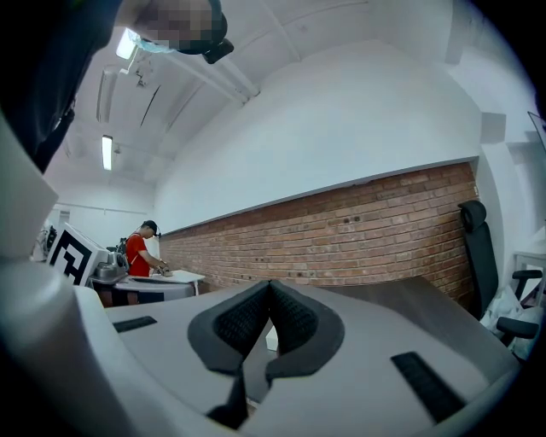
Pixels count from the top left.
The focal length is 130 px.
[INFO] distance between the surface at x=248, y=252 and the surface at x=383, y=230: 3.7 feet
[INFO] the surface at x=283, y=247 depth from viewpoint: 3.4 feet
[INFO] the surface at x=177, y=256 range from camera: 7.0 feet
